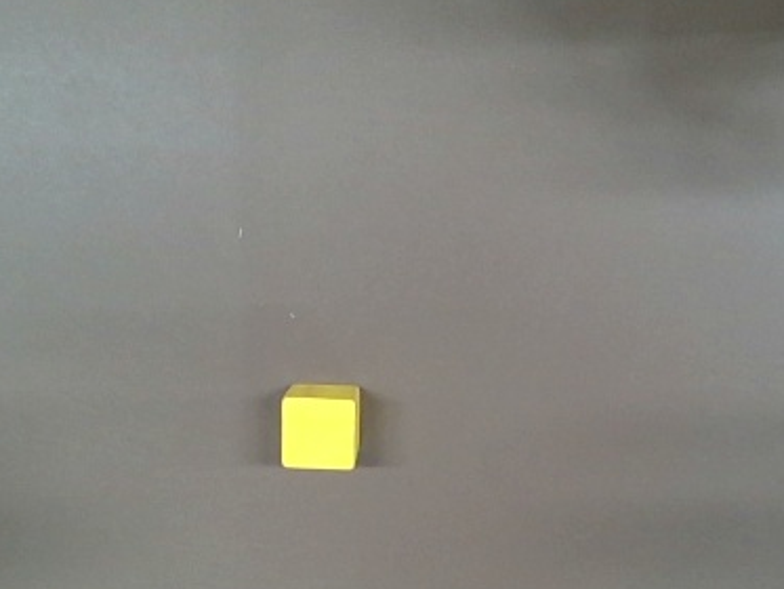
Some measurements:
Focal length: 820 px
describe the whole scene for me A single yellow cube sits on a plain grey-brown surface, a bit below and left of the middle of the view. There are a couple of tiny light specks on the surface, and the top right corner is darker. Nothing else is on it.
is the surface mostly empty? Yes, most of the surface is bare.
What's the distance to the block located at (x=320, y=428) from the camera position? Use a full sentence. Relative to the camera, the block located at (x=320, y=428) sits at a depth of 21.5 inches.
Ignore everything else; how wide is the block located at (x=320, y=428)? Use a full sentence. The true width of the block located at (x=320, y=428) is 2.1 inches.
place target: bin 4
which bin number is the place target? bin 4
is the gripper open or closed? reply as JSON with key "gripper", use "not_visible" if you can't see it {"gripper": "not_visible"}
